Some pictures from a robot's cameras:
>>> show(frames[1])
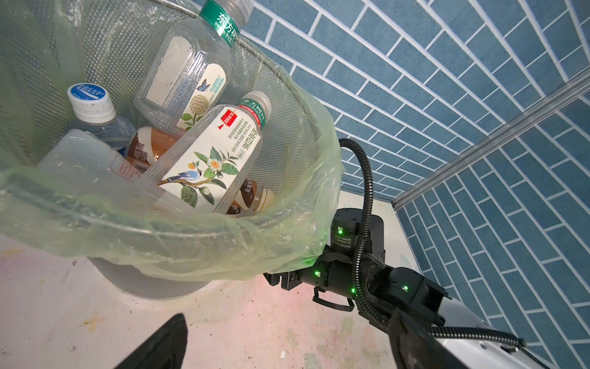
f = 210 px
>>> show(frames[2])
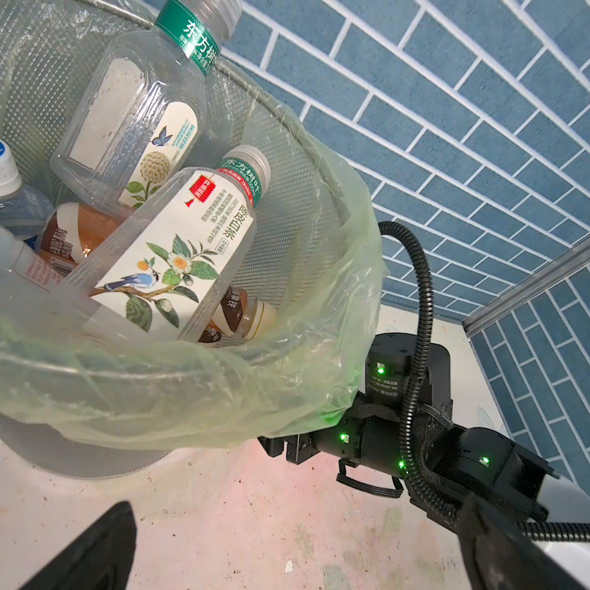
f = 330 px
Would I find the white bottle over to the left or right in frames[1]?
left
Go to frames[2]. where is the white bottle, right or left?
left
